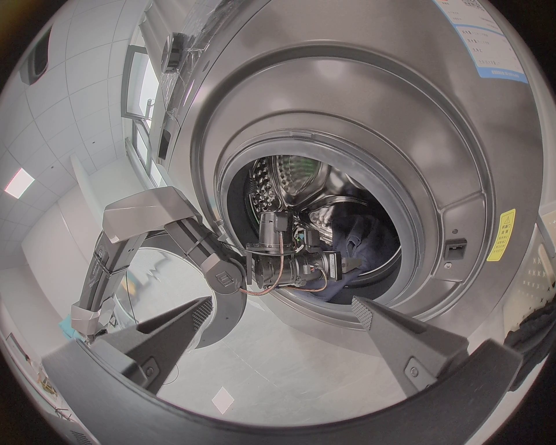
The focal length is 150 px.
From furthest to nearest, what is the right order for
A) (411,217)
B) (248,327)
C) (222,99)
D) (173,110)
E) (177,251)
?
(248,327), (177,251), (173,110), (222,99), (411,217)

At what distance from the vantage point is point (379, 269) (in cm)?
23.4

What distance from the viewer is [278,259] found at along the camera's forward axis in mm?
216

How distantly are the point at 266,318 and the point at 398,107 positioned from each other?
2.689ft

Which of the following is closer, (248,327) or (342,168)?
(342,168)

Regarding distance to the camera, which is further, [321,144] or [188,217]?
[188,217]

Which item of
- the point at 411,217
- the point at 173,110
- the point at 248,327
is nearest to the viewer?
the point at 411,217

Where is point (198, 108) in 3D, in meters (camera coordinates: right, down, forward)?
(-0.099, -0.140, 0.145)

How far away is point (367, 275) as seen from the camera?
0.253 m

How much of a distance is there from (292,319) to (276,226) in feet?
1.373

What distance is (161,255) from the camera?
276mm

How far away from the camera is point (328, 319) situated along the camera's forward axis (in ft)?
0.988

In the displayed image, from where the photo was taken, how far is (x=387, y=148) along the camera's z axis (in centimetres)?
8.9

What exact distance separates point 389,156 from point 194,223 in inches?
9.48

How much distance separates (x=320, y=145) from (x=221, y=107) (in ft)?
0.396

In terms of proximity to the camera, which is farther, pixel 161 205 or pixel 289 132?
pixel 161 205

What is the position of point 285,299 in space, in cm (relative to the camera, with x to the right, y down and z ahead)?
(1.7, 20.7, 37.3)

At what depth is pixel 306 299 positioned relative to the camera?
1.004ft

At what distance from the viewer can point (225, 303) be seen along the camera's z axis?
35.2 centimetres

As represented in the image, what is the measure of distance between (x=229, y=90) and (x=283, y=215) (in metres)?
0.170

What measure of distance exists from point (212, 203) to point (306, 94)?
0.258 metres

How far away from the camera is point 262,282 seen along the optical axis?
21.0cm

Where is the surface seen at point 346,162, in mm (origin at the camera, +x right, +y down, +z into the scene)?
(53, -46, 108)
